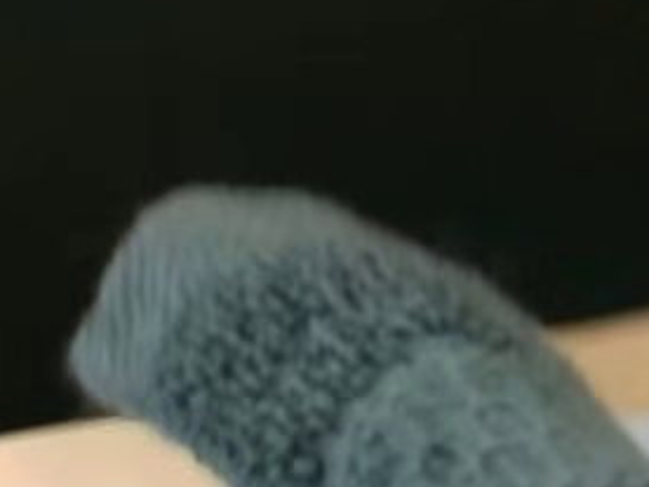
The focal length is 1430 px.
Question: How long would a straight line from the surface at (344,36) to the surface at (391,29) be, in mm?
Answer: Somewhere around 22 millimeters.

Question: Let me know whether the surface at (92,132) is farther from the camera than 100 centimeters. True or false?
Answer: False

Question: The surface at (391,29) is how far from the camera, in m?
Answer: 0.68 meters from the camera.

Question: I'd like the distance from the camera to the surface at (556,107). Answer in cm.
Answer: Close to 67 centimeters.

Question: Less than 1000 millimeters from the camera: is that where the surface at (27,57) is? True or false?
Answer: True

